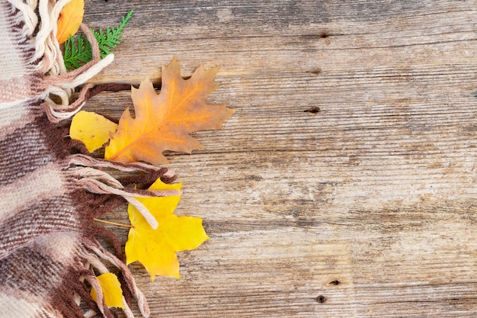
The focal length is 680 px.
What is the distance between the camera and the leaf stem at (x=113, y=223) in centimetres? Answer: 67.6
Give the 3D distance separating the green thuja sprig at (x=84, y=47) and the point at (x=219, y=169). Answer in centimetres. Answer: 18.2
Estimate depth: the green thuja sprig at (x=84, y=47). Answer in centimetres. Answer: 68.3
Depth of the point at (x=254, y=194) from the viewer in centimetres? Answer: 68.1
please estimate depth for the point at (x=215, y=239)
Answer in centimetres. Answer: 68.0
